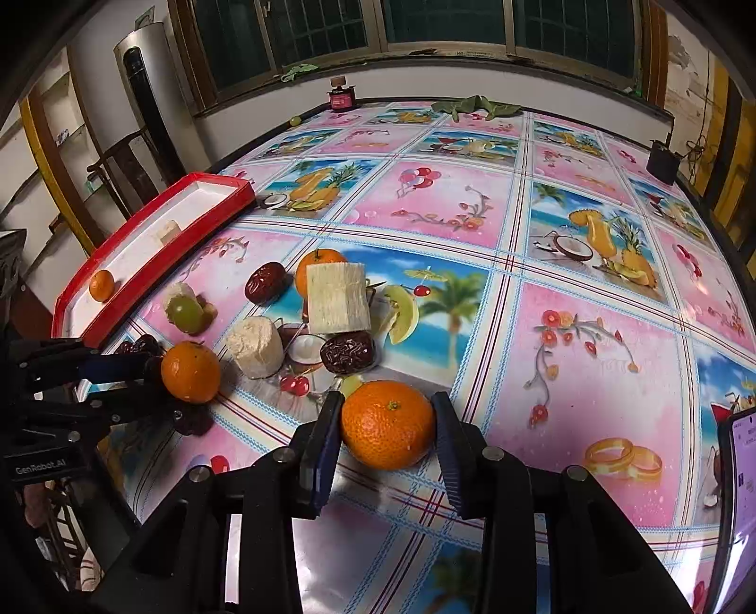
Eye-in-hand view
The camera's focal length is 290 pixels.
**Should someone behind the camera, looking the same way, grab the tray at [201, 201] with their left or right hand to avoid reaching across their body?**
left

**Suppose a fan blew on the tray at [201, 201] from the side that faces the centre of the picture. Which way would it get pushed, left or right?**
left

